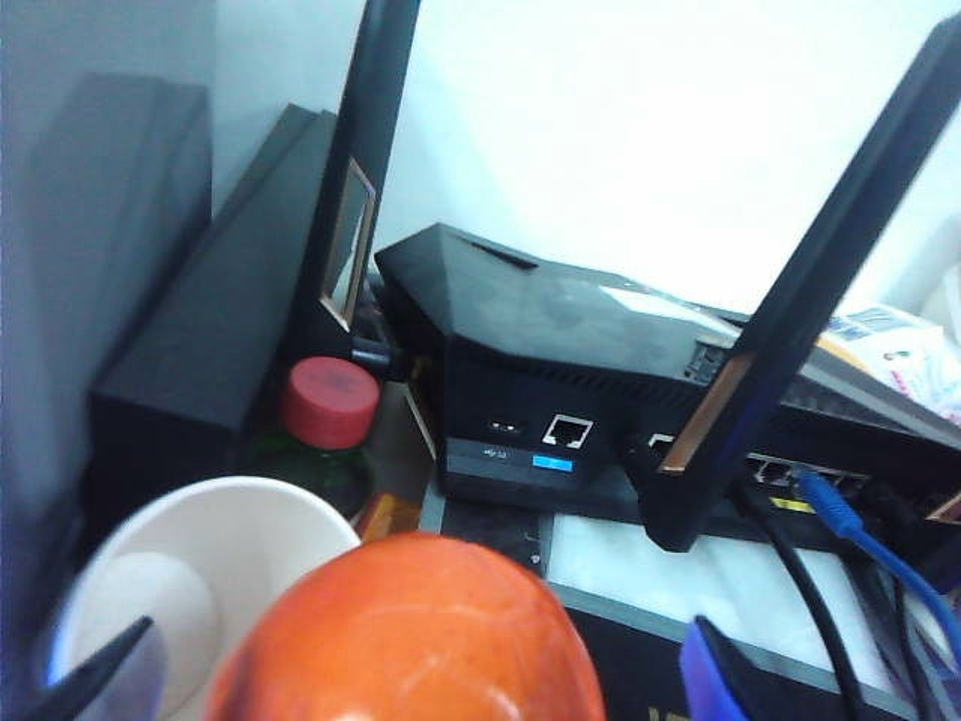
the red-capped bottle at (332, 407) lateral side vs the fingertips - left
finger-to-white cup at (167, 588) gap - 3.8 in
distance, fingertips to the black router at (601, 377) - 6.1 in
the red-capped bottle at (332, 407) ahead of fingertips along the tool axis - 4.2 in
